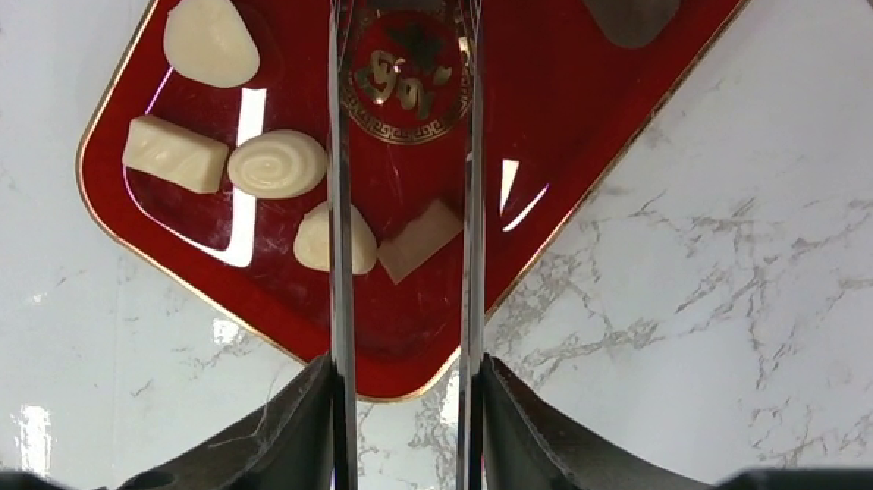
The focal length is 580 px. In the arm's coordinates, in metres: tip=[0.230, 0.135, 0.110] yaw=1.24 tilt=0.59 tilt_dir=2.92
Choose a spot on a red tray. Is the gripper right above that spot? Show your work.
Red tray: at (571, 97)
Where the gripper would land: (425, 274)
Error right in the image ≈ 0.056 m
Error up in the image ≈ 0.072 m
Image right, in the arm's axes = (cos(yaw), sin(yaw)) = (cos(1.24), sin(1.24)) = (0.325, 0.946)
Image up, in the arm's axes = (-sin(yaw), cos(yaw)) = (-0.946, 0.325)
Move = error right × image right + error up × image up = 0.056 × (0.325, 0.946) + 0.072 × (-0.946, 0.325) = (-0.050, 0.076) m
Goal = tip + move = (0.230, 0.135) + (-0.050, 0.076) = (0.180, 0.211) m
Length of the move = √((-0.050)² + 0.076²) = 0.091 m
Lined up (within 0.02 m)? 0.091 ≥ 0.02, so no
